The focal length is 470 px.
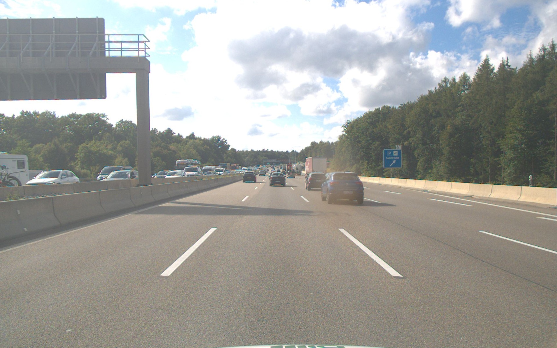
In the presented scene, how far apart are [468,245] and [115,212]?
1249cm

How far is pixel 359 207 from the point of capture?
2081cm

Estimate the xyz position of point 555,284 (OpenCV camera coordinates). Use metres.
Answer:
(3.75, 1.49, 6.46)

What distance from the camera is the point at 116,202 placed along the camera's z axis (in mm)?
17946

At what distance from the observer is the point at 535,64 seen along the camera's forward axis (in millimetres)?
77805

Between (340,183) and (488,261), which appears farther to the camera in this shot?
(340,183)

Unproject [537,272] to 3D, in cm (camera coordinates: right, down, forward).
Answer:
(402, 152, 740)

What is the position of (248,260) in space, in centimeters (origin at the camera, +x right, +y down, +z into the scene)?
(-60, 149, 818)

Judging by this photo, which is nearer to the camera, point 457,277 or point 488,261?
point 457,277

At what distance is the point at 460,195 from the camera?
104ft

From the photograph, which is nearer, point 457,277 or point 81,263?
point 457,277

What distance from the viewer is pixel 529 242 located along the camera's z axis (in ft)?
34.4

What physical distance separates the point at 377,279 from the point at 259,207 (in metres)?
13.8

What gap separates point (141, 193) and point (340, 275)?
16091 mm

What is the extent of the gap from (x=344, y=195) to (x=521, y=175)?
207 feet

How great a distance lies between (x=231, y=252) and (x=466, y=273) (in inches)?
167

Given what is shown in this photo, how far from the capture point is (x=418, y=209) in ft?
63.8

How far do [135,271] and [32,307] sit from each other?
196cm

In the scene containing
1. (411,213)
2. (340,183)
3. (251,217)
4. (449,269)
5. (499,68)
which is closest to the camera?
(449,269)

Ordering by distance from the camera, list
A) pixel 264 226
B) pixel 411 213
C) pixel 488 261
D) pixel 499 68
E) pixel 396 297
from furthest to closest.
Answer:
pixel 499 68, pixel 411 213, pixel 264 226, pixel 488 261, pixel 396 297

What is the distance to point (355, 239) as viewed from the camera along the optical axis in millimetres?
10897

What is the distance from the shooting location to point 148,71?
25245 millimetres

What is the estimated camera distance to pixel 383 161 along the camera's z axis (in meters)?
65.4
